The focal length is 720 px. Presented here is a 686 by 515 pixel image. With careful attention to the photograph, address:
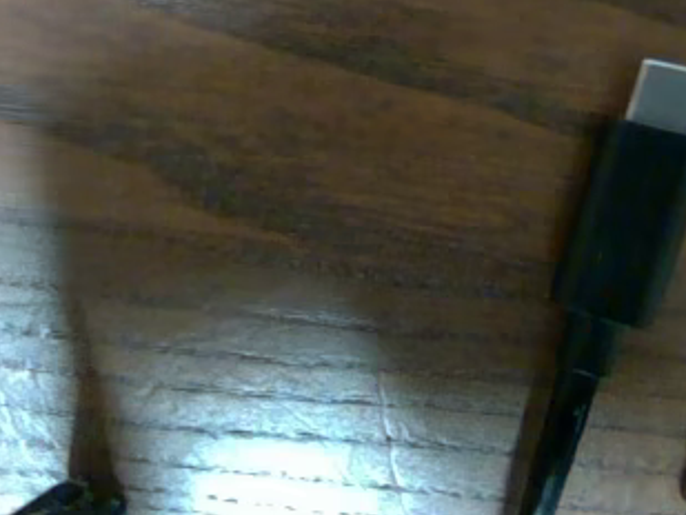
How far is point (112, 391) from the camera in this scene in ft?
0.303

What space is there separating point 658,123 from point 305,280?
0.046m

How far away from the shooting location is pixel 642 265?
0.274ft

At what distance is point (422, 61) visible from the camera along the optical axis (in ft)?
0.266

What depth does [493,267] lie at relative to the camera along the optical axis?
3.46 inches

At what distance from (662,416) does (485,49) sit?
5.3cm

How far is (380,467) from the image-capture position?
0.095 m

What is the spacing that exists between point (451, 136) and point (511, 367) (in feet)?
0.100

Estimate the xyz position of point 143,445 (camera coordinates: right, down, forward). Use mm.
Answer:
(-26, 24, 94)

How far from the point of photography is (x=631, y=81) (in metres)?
0.082

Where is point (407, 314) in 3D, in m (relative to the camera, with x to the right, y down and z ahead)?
(0.008, 0.007, 0.089)

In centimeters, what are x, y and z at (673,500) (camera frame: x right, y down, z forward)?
(4.6, 3.4, 9.7)

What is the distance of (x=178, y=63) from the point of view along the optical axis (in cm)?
8.1

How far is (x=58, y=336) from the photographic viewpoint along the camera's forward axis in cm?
9.0

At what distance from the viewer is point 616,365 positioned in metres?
0.091

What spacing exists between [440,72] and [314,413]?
0.045 metres

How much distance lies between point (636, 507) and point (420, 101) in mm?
63

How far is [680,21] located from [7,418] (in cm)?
9.5
